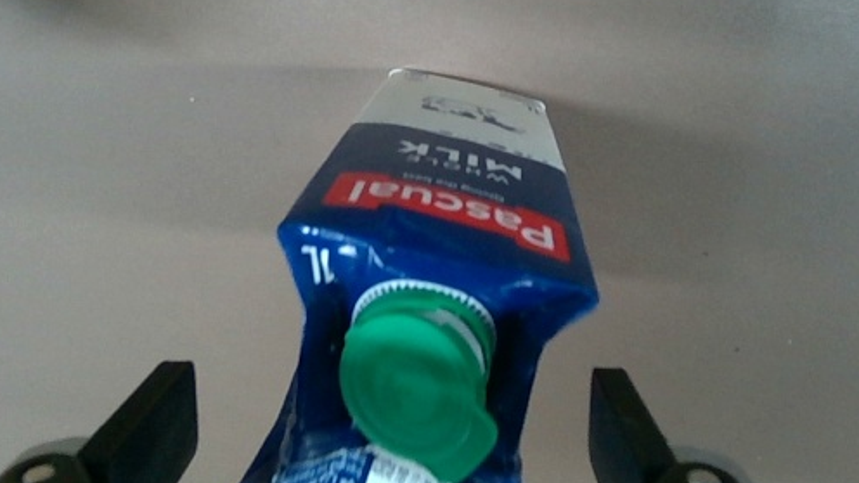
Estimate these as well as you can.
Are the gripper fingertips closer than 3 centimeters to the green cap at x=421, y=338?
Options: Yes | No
No
